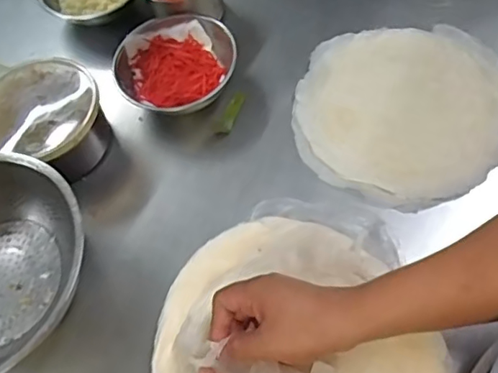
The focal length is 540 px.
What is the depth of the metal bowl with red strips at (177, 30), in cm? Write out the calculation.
Endpoints: (112, 64), (235, 64)
Actual span: about 16.6 cm
Apparent span = 235 - 112 = 123 px
Distance = focal length * actual span / apparent span = 540 * 16.6 / 123 = 72.9 cm
